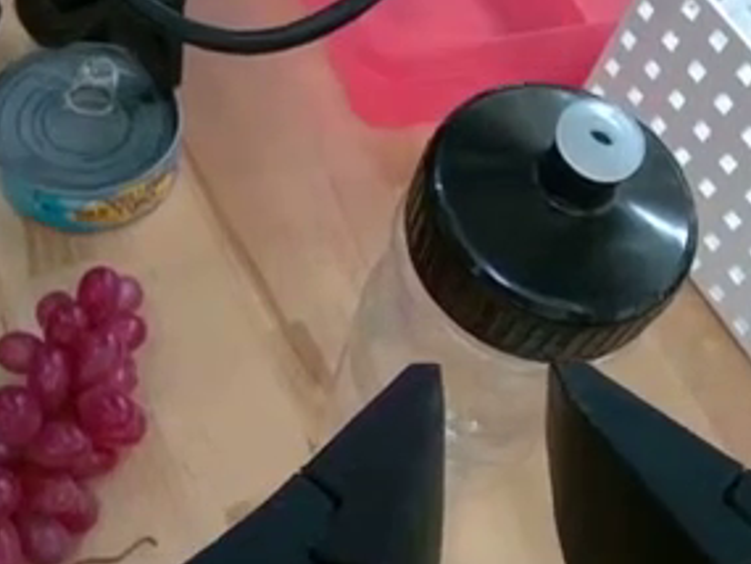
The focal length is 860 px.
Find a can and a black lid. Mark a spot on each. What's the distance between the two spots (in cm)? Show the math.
Can: pixel (80, 122), depth ≈ 37.7 cm
Black lid: pixel (549, 201), depth ≈ 18.7 cm
Offset across the image ≈ 18.6 cm
Depth offset = 37.7 - 18.7 = 19.0 cm
Distance = √(offset across the image² + depth offset²) = √(18.6² + 19.0²) = 26.6 cm
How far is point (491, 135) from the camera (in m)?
0.195
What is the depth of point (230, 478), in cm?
34.9
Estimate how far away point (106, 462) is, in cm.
32.1
